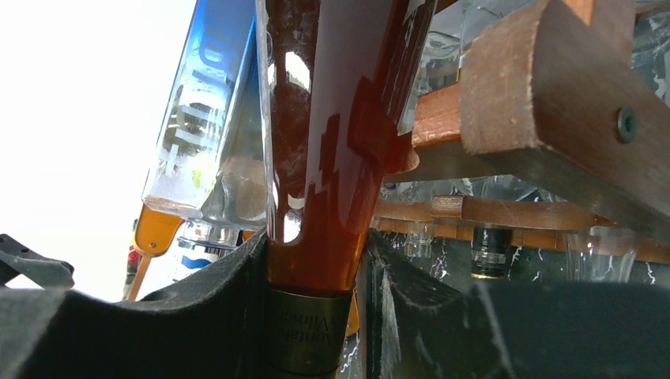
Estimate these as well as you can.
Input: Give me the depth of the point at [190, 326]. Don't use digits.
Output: six centimetres
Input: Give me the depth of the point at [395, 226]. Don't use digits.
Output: forty-three centimetres
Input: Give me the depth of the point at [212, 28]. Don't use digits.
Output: twenty centimetres
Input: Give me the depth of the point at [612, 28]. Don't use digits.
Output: eight centimetres
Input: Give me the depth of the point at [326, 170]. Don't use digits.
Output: eleven centimetres
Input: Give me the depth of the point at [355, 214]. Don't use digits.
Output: twelve centimetres
